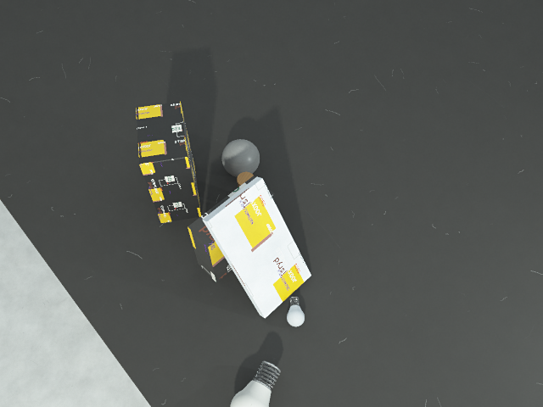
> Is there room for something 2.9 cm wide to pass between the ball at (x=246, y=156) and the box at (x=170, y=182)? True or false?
True.
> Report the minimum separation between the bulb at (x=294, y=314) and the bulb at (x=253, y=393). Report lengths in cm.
5.9 cm.
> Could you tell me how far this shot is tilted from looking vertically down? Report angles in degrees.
32°.
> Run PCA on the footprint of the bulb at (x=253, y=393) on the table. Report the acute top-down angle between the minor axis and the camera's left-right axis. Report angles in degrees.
28°.
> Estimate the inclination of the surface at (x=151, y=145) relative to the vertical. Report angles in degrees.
90°.
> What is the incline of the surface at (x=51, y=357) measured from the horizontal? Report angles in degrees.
0°.
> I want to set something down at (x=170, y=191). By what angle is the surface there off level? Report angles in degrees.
90°.
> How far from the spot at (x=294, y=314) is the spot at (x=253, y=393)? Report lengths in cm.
11.2 cm.
